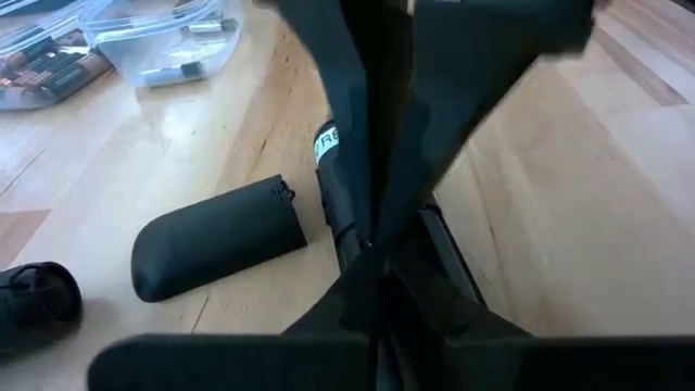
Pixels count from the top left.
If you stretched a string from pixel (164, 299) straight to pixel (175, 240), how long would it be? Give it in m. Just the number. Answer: 0.023
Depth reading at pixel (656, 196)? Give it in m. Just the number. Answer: 0.140
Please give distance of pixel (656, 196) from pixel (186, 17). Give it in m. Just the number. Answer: 0.270
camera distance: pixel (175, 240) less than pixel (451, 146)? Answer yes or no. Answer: no
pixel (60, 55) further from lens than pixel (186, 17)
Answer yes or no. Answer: yes
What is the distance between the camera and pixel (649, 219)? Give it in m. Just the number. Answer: 0.133
